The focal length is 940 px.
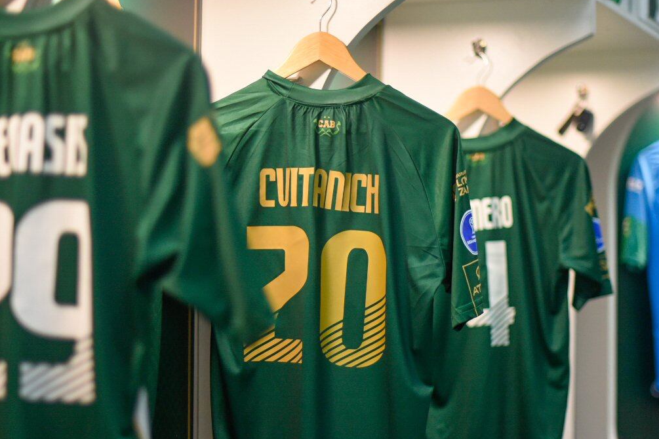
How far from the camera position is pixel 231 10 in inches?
81.2

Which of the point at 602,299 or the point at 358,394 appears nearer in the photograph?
the point at 358,394

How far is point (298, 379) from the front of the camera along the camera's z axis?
1870mm

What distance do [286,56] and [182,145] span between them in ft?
2.85

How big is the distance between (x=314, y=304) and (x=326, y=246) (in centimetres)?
12

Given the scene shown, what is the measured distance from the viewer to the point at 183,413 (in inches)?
76.0

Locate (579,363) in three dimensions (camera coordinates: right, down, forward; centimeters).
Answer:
(105, 61, 394)

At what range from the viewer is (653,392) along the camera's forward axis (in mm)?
4213

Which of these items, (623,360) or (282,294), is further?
(623,360)

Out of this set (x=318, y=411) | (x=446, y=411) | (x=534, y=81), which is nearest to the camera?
(x=318, y=411)

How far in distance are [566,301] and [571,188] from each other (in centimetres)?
35

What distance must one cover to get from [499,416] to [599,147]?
1.71 m

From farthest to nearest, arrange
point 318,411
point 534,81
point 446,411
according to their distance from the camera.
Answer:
point 534,81 → point 446,411 → point 318,411

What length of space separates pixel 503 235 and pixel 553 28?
0.64 metres

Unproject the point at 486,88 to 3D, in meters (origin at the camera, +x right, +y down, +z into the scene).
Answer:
(0.46, -0.39, 2.78)

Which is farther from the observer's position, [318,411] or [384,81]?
[384,81]

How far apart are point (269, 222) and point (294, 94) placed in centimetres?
27

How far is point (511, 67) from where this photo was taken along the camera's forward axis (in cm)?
284

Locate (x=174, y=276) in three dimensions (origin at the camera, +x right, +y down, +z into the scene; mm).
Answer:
(-195, 72, 1165)

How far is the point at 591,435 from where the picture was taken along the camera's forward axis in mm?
3943

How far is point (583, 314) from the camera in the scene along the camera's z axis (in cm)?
390

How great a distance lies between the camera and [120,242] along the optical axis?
4.09 feet

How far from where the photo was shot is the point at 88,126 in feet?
4.07
